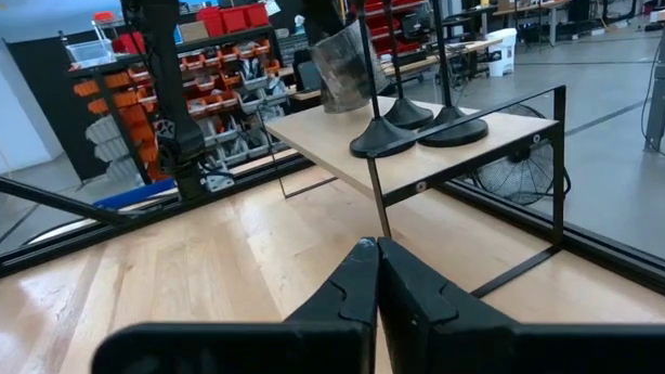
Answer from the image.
[request] How much more distant than the spot at pixel [572, 273] is the spot at pixel [22, 265]?
[reply] My estimate is 1.0ft.
[request] Guess how far the spot at pixel [575, 82] is from the lens.
[reply] Close to 12.4ft.
[request] How far back from the lens is the spot at pixel [124, 246]?
[reply] Estimated at 2.1ft.
[request] Which is nearer to us in this shot, the spot at pixel [150, 123] or the spot at pixel [79, 115]?
[reply] Pretty sure it's the spot at pixel [150, 123].
[request] How far back from the lens is the spot at pixel [498, 90]?
[reply] The spot at pixel [498, 90] sits about 12.9ft away.
